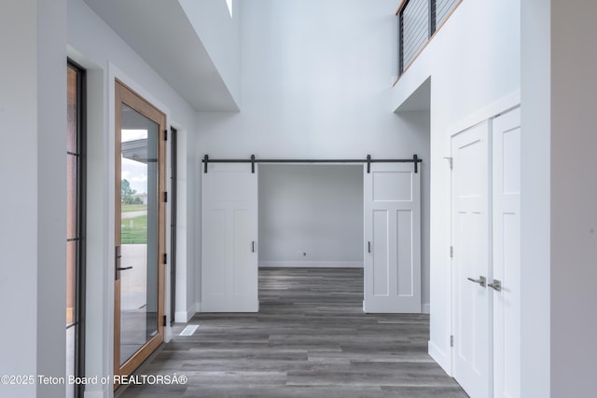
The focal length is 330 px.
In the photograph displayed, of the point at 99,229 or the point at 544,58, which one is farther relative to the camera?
the point at 99,229

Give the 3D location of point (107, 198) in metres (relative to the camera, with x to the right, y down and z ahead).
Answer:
(-1.35, -0.01, 2.33)

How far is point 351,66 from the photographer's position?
15.0 ft

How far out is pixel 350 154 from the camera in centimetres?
451

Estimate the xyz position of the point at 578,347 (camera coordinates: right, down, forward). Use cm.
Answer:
(96, 51, 113)

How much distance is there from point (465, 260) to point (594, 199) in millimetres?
1513

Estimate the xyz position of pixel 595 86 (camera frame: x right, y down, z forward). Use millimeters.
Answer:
(1026, -390, 1139)

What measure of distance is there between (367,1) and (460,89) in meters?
2.63

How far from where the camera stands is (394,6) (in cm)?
452

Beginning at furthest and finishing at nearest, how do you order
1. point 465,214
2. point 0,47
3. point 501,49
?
1. point 465,214
2. point 501,49
3. point 0,47

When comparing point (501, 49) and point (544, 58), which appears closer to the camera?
point (544, 58)

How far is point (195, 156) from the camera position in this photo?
14.6 feet

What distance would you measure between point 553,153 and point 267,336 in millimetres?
3217

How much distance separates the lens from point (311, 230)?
7.90 metres

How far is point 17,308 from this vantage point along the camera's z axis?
1008 millimetres

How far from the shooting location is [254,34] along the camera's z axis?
454 cm

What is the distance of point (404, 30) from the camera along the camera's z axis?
4.38 metres

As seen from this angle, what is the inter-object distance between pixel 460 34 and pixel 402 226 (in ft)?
8.08

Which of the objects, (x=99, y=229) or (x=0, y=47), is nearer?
(x=0, y=47)

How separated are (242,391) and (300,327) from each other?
4.73 feet

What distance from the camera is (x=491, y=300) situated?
2.21 meters

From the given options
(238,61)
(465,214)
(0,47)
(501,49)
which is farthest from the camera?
(238,61)

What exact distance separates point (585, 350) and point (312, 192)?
270 inches
